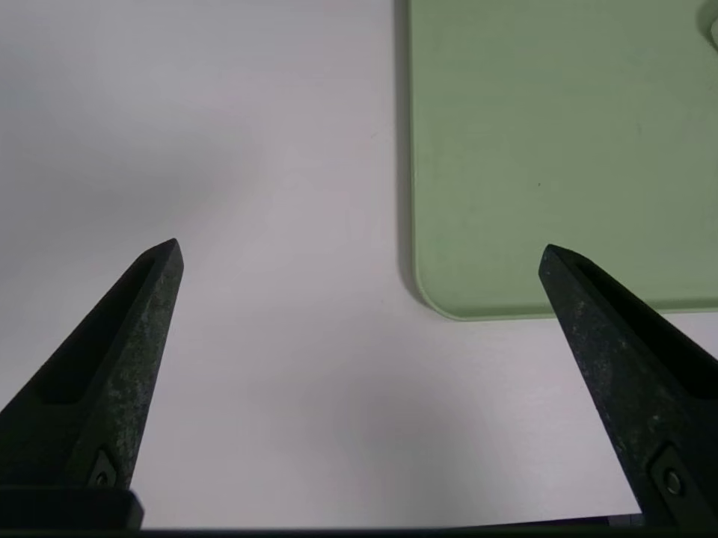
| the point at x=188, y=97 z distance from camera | 11.4 inches |
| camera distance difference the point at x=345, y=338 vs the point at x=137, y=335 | 8.6 inches |
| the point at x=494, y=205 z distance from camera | 12.6 inches |
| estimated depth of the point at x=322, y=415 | 12.1 inches |
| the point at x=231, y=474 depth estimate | 11.7 inches |
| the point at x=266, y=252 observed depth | 11.8 inches |
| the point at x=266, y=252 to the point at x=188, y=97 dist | 4.2 inches |
